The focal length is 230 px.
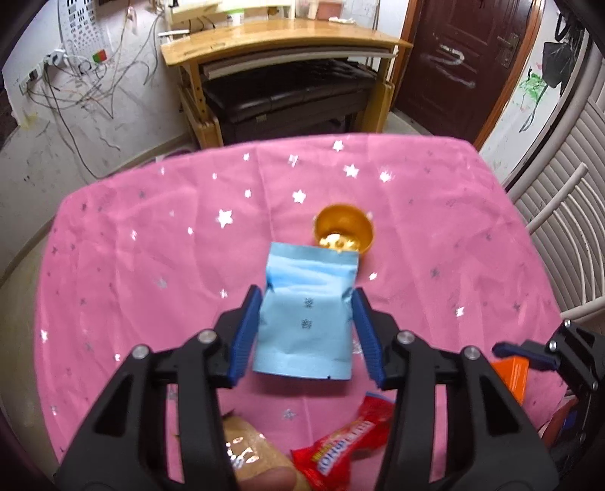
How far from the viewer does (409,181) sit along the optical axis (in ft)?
0.69

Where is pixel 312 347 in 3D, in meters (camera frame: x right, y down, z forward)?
(0.003, 0.055, 0.109)

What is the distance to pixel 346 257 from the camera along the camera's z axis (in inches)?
5.16

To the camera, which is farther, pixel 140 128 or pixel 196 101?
pixel 140 128

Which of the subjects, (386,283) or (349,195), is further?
(349,195)

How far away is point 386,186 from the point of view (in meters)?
0.20

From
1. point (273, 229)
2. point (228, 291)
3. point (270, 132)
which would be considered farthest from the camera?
point (270, 132)

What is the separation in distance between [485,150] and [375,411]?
1.71 meters

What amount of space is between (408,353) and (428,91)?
1912 millimetres

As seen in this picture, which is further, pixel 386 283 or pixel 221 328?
pixel 386 283

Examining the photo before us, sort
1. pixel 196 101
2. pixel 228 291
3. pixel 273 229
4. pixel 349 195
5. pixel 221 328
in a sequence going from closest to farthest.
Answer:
pixel 221 328, pixel 228 291, pixel 273 229, pixel 349 195, pixel 196 101

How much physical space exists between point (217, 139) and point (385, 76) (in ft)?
3.16

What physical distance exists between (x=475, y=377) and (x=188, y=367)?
9.5 cm

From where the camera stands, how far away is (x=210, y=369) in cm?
6.4

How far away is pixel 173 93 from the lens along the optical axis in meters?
0.99

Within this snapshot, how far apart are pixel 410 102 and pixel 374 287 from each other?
1.95m

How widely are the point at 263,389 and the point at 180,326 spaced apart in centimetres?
6.8

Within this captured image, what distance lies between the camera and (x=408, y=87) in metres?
1.45

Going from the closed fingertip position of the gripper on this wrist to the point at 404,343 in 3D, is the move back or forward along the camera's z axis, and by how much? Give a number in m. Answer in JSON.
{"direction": "back", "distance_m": 0.058}

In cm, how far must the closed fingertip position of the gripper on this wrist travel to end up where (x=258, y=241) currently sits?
5.9

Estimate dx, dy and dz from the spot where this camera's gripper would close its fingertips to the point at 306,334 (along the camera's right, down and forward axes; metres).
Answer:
(0.000, 0.014, -0.020)

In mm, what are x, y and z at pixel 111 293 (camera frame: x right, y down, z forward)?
(-154, 44, 132)

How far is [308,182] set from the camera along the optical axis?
19.6cm

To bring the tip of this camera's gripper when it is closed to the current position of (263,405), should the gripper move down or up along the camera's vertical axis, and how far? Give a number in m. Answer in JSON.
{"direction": "down", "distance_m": 0.064}

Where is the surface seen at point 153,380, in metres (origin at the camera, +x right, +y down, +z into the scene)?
(-0.054, 0.050, 0.057)

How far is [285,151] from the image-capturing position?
0.21 metres

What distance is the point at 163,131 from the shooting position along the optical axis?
1147mm
